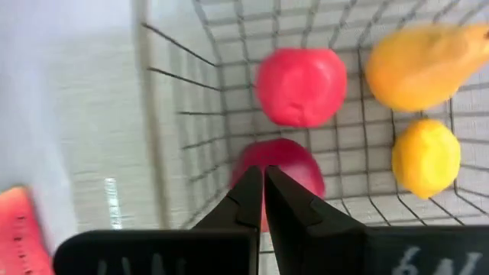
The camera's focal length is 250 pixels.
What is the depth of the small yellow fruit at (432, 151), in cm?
22.2
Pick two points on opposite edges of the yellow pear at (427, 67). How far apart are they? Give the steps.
Real size ≈ 6.6 cm
Edge pixels: (427, 25), (427, 108)
Size in the image = 108 − 25 = 83 px
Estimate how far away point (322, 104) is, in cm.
19.7
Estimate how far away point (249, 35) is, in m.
0.26
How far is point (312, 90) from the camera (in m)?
0.19
